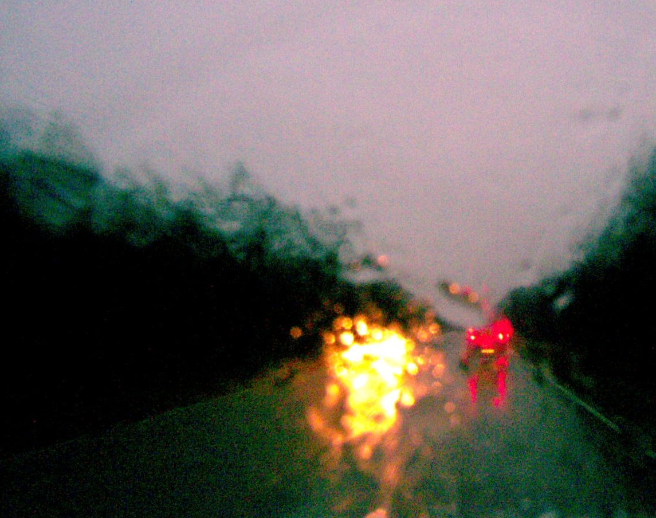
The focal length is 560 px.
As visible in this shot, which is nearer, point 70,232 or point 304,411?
point 304,411

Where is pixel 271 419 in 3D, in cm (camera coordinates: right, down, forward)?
(-89, 268, 965)

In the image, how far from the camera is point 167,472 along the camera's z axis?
6394 mm

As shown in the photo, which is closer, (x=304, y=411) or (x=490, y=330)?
(x=304, y=411)

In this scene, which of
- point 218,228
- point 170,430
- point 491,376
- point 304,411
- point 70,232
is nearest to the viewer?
point 170,430

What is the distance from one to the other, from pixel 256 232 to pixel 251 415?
83.9 feet

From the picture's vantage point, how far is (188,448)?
24.8 ft

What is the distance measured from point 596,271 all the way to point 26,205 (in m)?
25.4

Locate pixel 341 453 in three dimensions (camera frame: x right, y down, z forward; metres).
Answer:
(0.17, 2.38, 6.88)

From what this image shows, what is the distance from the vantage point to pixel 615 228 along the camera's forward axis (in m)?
24.3

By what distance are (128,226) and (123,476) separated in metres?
14.8

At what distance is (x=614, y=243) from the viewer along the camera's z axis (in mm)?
26631

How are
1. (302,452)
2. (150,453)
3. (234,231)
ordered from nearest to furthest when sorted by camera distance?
1. (302,452)
2. (150,453)
3. (234,231)

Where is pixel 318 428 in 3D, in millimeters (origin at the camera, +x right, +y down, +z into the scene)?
(-120, 2508, 8383)

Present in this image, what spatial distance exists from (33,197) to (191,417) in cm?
807

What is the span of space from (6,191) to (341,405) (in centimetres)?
936

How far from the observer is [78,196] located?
1709cm

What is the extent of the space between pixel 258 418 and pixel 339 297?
107ft

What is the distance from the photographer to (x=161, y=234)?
66.9ft

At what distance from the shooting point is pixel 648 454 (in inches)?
220

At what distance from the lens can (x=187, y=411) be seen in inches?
447

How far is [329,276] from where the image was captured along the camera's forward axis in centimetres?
4093
